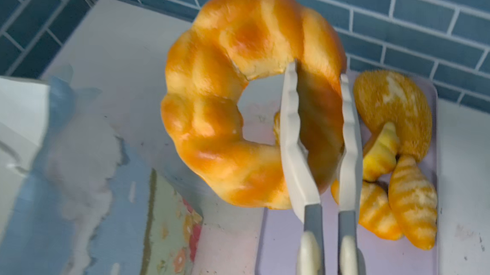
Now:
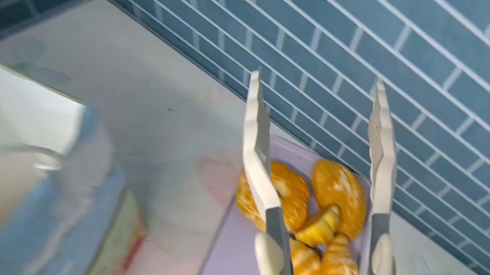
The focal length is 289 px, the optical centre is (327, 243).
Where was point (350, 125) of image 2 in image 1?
[386, 12]
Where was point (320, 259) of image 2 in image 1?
[385, 192]
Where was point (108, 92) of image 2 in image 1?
[132, 91]
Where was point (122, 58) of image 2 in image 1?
[134, 50]
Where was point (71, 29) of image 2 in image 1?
[87, 43]
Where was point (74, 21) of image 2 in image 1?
[87, 34]
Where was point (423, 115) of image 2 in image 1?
out of view
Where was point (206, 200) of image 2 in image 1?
hidden
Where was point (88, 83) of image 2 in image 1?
[114, 89]
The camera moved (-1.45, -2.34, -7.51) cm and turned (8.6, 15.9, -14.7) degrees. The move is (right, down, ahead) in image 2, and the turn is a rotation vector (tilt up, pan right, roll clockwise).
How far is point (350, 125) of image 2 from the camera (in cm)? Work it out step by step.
Match in image 1: (386, 12)
Lens distortion: small, but non-square pixels can throw off triangulation
Depth: about 55.7 cm
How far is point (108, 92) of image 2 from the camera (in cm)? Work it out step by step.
Match in image 1: (132, 91)
Lens distortion: small, but non-square pixels can throw off triangulation
Depth: about 51.9 cm
